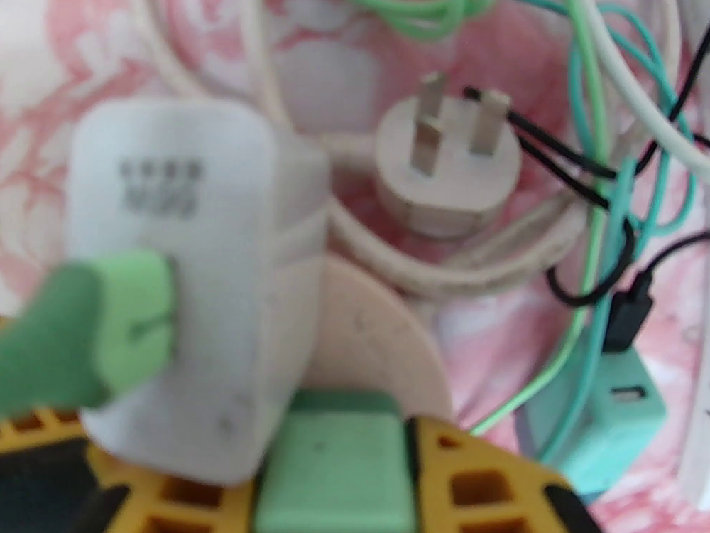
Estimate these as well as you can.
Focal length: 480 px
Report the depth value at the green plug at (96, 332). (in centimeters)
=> 4.4 centimeters
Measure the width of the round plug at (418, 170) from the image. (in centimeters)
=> 3.6 centimeters
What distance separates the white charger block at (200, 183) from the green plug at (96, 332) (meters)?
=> 0.023 meters
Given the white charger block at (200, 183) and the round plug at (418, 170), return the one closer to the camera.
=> the white charger block
